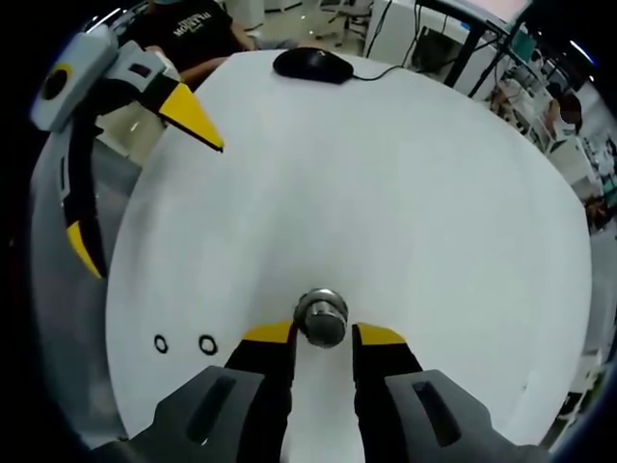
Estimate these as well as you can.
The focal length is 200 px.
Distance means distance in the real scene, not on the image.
Going straight from pixel (328, 125) to pixel (183, 161) covers 6 inches.
Looking through the camera, pixel (256, 149) is about 7 inches away.
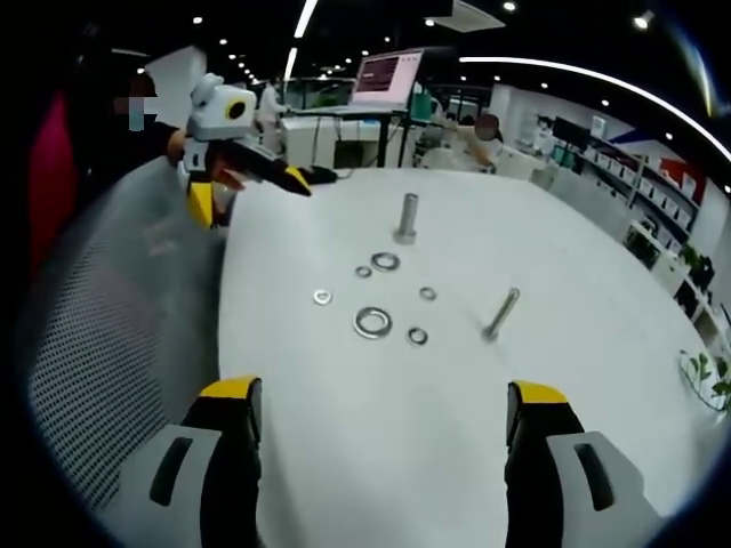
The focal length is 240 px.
Going straight from pixel (199, 180) to pixel (536, 227) covers 24 inches.
Looking through the camera, pixel (536, 227) is about 18 inches away.
